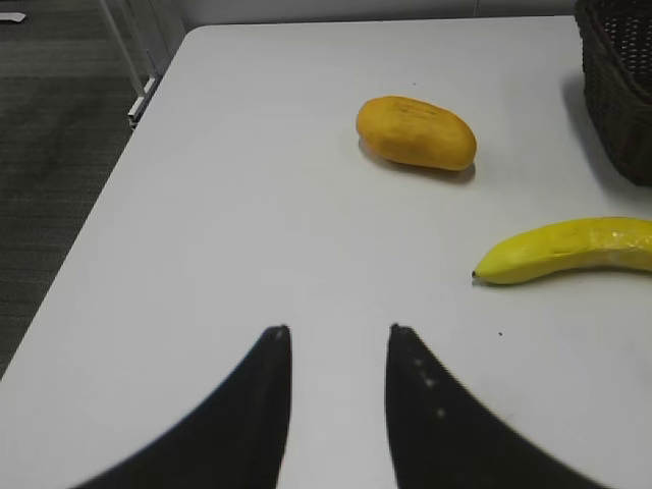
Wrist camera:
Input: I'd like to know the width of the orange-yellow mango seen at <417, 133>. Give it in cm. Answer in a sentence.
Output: The real-world width of the orange-yellow mango seen at <417, 133> is close to 5.7 cm.
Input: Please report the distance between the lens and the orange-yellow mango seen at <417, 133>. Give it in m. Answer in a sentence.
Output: The orange-yellow mango seen at <417, 133> appears at a camera distance of 0.423 m.
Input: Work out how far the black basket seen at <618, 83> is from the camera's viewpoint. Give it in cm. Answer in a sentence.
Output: The z-distance from the camera to the black basket seen at <618, 83> is 38.5 cm.
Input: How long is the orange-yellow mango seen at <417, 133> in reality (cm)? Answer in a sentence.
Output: Taking its longest dimension, the orange-yellow mango seen at <417, 133> measures about 10.6 cm.
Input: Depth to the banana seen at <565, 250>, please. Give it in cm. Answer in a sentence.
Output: Measured from the camera, the banana seen at <565, 250> is 35.6 cm away.
